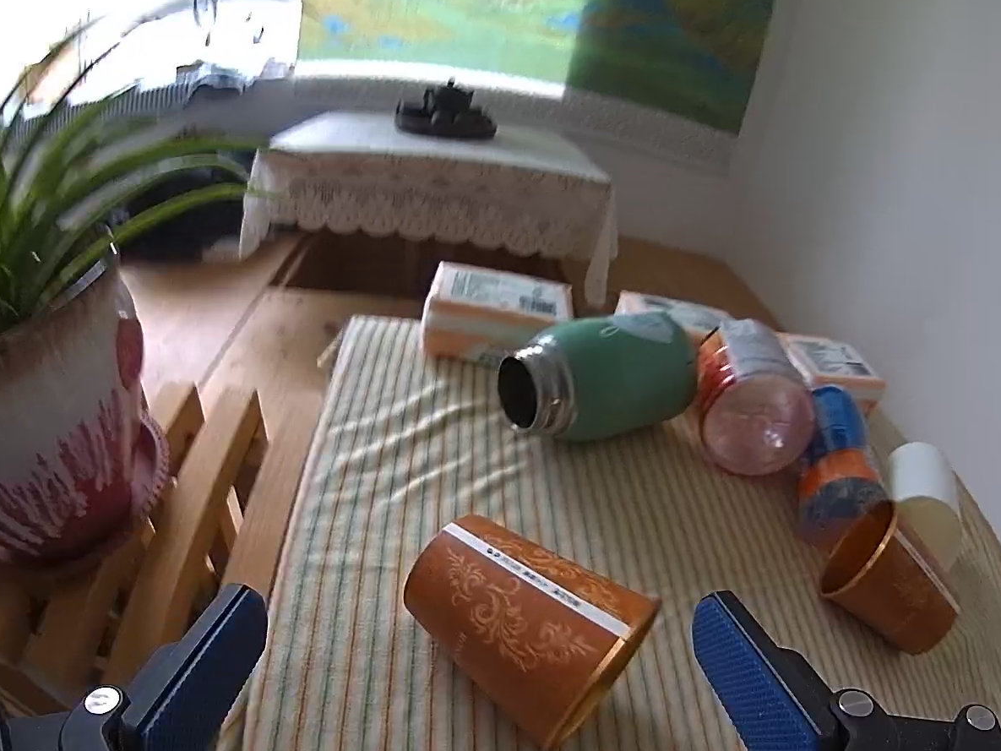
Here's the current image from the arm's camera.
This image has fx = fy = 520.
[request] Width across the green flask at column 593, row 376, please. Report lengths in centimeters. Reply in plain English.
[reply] Just about 7.3 cm.
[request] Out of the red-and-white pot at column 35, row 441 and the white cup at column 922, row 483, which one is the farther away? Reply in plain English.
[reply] The white cup.
